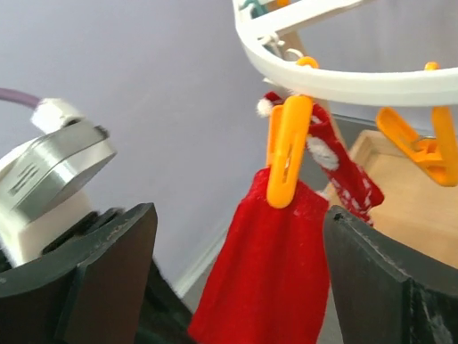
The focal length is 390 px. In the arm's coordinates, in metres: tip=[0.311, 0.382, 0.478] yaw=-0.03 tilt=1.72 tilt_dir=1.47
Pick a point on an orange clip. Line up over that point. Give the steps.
Orange clip: pixel (285, 154)
Spot straight below the gripper: (323, 333)
Offset right in the picture ~ 0.016 m, ignoring height (the point only appears left of the landing spot because of the viewpoint)
Offset up in the picture ~ 0.056 m
Picture right, in the arm's axes = (cos(yaw), sin(yaw)) = (cos(-0.03), sin(-0.03)) = (1.000, -0.030)
Picture up, in the arm's axes = (-sin(yaw), cos(yaw)) = (0.030, 1.000)
Move = offset right * picture right + offset up * picture up = 0.016 * (1.000, -0.030) + 0.056 * (0.030, 1.000) = (0.018, 0.056) m
New position = tip + move = (0.311, 0.382) + (0.018, 0.056) = (0.329, 0.438) m
Length of the move = sqrt(0.018**2 + 0.056**2) = 0.059 m
Lined up before the move (within 0.02 m)? 0.059 >= 0.02, so no
